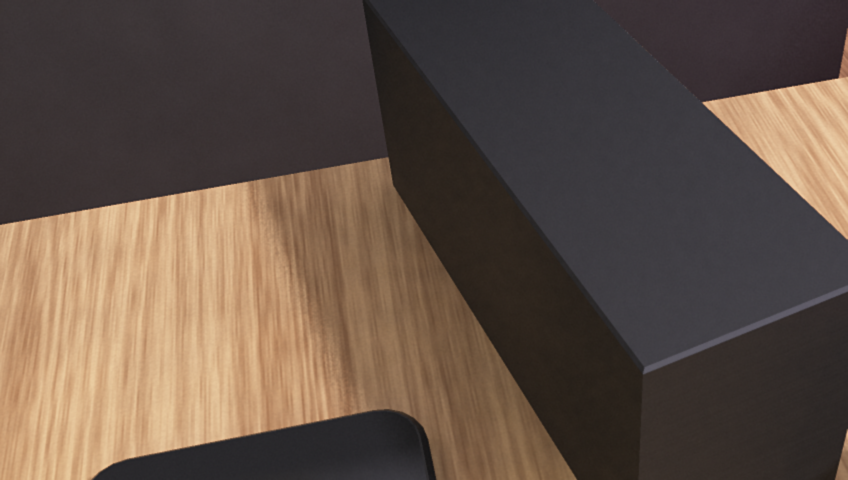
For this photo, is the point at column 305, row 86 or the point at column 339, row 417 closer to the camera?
The point at column 339, row 417
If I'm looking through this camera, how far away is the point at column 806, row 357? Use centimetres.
About 19.1 cm
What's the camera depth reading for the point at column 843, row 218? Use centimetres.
About 28.1 cm
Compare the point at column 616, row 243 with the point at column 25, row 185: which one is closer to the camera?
The point at column 616, row 243
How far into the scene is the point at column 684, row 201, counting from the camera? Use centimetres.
About 20.2 cm
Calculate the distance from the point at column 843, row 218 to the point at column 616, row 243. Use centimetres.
About 11.1 cm
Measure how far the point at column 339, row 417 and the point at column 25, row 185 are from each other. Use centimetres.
About 32.2 cm
